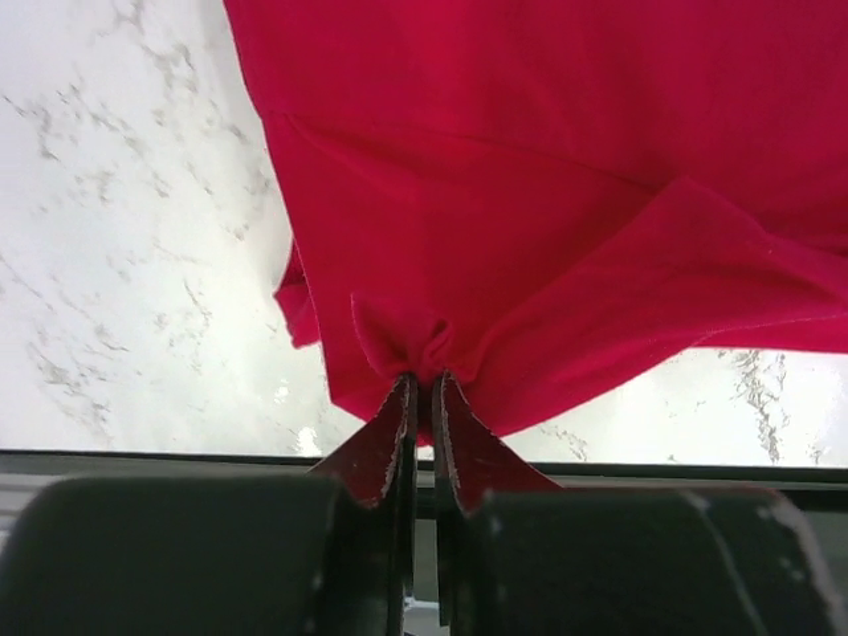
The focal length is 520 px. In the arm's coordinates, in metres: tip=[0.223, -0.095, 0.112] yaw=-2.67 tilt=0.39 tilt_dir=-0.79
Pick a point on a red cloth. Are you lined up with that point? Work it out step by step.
Red cloth: at (546, 195)
Where the gripper would land: (449, 280)
Gap right in the image: about 0.036 m
Gap up in the image: about 0.032 m
Image right, in the arm's axes = (cos(yaw), sin(yaw)) = (cos(-2.67), sin(-2.67)) = (-0.891, -0.454)
Image up, in the arm's axes = (-sin(yaw), cos(yaw)) = (0.454, -0.891)
Move = gap right * image right + gap up * image up = 0.036 * (-0.891, -0.454) + 0.032 * (0.454, -0.891) = (-0.018, -0.045) m
New position = tip + move = (0.223, -0.095) + (-0.018, -0.045) = (0.205, -0.140) m
Distance to move = sqrt((-0.018)^2 + (-0.045)^2) = 0.048 m
Lined up (within 0.02 m)? 0.048 >= 0.02, so no
